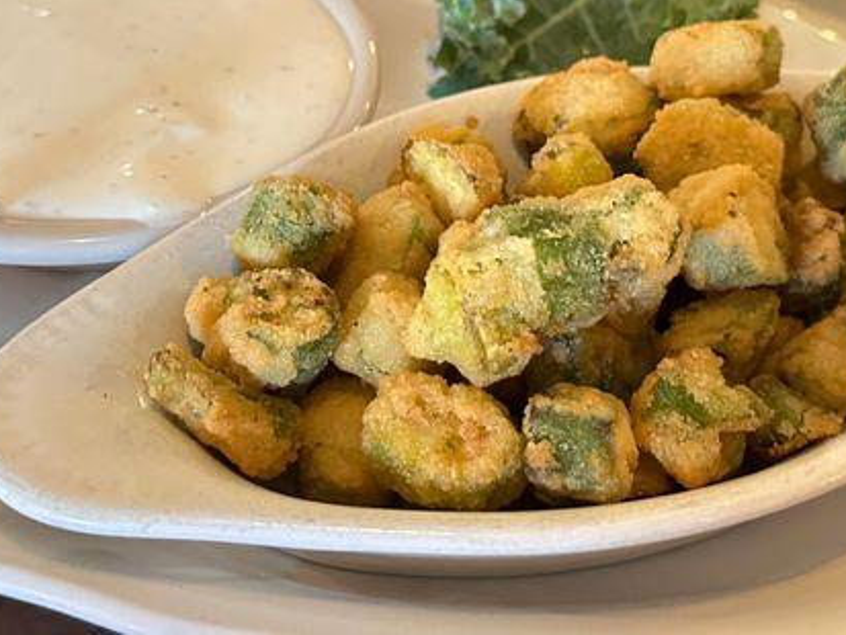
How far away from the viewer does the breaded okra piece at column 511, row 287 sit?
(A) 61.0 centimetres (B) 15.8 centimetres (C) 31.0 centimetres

(C)

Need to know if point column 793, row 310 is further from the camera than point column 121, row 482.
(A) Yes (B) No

(A)

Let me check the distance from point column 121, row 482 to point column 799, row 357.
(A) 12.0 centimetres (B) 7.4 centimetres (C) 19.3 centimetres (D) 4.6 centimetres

(A)

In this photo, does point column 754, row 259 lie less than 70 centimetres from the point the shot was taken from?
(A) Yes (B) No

(A)

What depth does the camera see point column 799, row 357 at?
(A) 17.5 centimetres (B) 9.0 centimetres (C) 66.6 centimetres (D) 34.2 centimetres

(D)

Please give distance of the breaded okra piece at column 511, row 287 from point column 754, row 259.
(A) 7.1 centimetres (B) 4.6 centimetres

(B)

